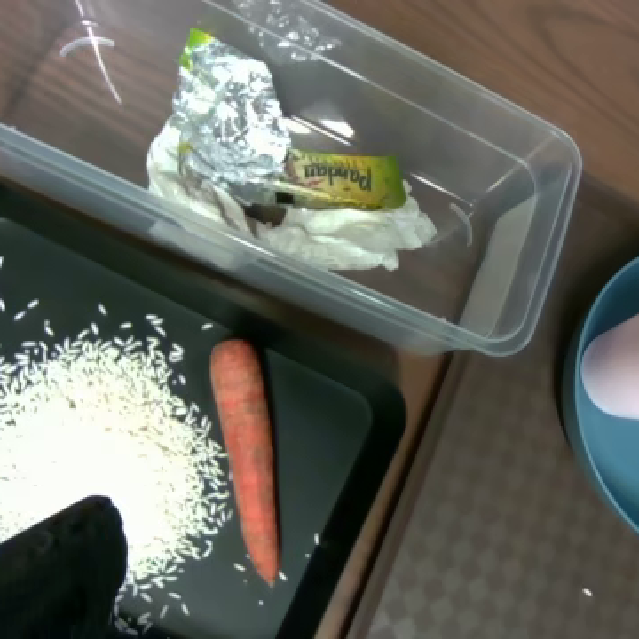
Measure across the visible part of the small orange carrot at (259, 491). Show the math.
Actual span ≈ 12.6 cm
Edge pixels: (229, 342), (276, 573)
Apparent span = √((276 - 229)² + (573 - 342)²) = 236 px
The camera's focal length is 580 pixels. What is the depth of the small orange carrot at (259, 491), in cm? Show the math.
Depth = focal length · actual span / apparent span = 580 · 12.6 / 236 = 31.0 cm
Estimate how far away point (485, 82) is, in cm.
42.0
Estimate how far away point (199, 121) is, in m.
0.309
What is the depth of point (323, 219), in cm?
33.0
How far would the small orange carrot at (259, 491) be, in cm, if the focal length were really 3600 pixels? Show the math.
Depth = focal length · actual span / apparent span = 3600 · 12.6 / 236 = 192.2 cm
